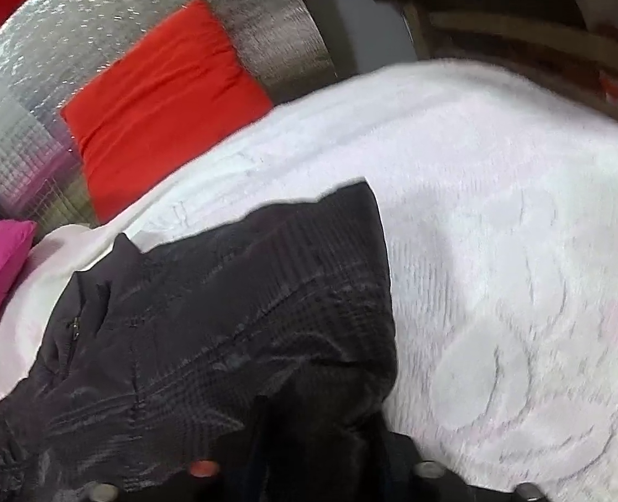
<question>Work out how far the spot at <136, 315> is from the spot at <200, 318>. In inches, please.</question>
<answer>Approx. 3.5 in.</answer>
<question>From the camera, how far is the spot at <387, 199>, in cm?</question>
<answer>Approx. 22.5 cm.</answer>
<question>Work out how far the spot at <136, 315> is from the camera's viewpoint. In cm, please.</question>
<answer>Approx. 22.2 cm.</answer>
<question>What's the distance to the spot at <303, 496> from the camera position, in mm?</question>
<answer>Approx. 82 mm.</answer>
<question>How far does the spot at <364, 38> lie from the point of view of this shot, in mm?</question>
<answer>Approx. 734 mm.</answer>
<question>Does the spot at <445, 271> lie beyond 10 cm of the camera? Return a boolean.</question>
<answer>True</answer>
